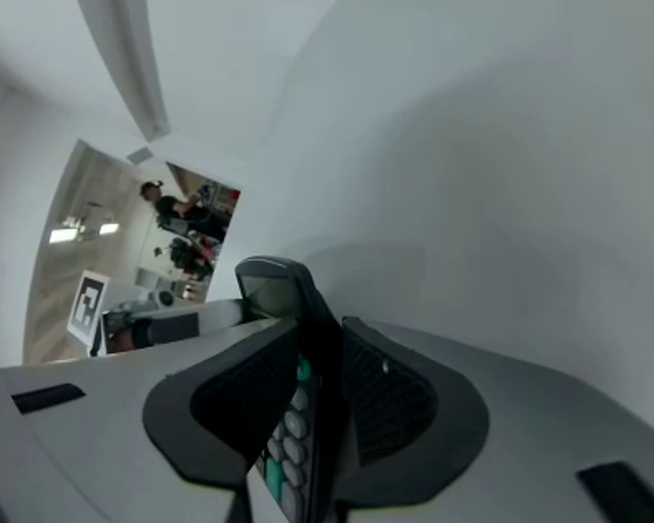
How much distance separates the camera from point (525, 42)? Close to 71 mm.
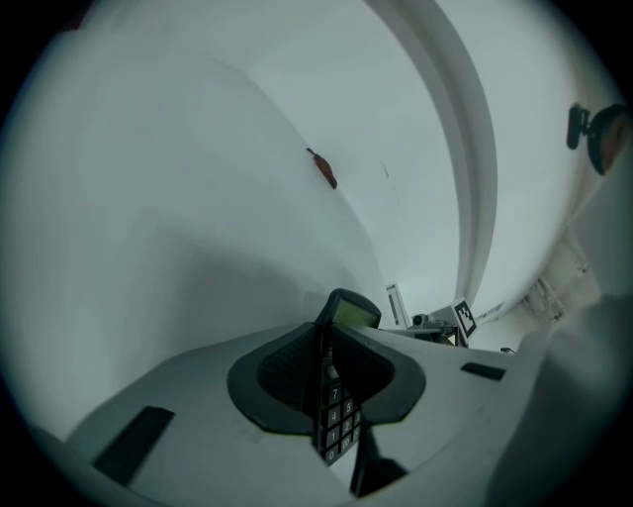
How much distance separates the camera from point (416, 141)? Close to 439 mm.
